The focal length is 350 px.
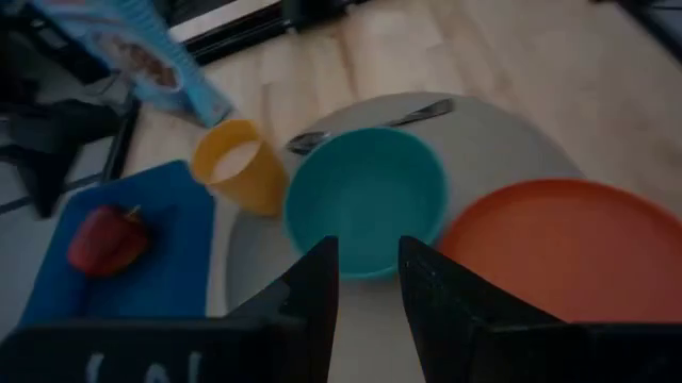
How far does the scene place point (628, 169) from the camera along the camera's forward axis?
31.6 cm

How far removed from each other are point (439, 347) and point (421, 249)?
0.026 metres

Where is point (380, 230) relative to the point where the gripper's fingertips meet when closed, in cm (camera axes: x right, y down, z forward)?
(2.7, 1.6, 23.4)

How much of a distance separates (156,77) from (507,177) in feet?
1.621

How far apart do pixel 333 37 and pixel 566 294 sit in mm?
484

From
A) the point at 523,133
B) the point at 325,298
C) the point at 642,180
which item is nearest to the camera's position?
the point at 325,298

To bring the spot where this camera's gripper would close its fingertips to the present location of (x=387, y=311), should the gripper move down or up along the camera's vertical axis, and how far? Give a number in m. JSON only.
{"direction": "down", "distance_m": 0.087}

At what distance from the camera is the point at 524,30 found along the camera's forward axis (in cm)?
44.4

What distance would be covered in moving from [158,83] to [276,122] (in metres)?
0.197

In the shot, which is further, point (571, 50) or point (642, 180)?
point (571, 50)

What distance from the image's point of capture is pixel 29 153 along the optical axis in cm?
25.4

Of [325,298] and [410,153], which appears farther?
[410,153]

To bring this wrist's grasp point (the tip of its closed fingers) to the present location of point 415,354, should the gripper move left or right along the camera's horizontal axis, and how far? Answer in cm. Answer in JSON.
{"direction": "right", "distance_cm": 5.0}

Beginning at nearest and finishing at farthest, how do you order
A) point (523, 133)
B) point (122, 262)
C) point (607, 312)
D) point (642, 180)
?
point (607, 312) < point (642, 180) < point (523, 133) < point (122, 262)

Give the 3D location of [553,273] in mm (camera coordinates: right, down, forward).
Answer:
(174, 66, 283)

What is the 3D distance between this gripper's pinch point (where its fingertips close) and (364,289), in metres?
0.233

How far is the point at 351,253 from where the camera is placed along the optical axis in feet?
1.095

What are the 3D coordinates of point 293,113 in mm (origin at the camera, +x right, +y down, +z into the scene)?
(-72, -117, 496)

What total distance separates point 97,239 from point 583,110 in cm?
56.1

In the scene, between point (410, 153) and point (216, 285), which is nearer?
point (410, 153)

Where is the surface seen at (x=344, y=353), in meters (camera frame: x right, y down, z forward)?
(0.001, 0.142, 0.306)

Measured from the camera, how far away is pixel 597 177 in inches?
12.64

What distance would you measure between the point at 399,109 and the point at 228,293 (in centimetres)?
29.8

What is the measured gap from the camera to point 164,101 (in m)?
0.561

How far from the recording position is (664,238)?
0.260 m

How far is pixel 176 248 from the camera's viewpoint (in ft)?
1.424

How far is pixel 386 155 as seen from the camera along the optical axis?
354 millimetres
